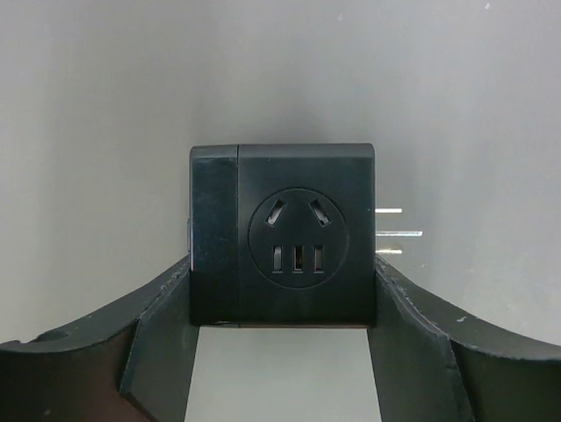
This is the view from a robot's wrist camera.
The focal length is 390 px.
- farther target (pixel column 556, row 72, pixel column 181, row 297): Pixel column 556, row 72
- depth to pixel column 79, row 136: 19 centimeters
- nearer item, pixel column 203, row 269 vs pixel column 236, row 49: Pixel column 203, row 269
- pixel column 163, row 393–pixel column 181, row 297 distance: 3 centimeters
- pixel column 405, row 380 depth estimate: 9 centimeters
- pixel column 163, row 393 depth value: 10 centimeters
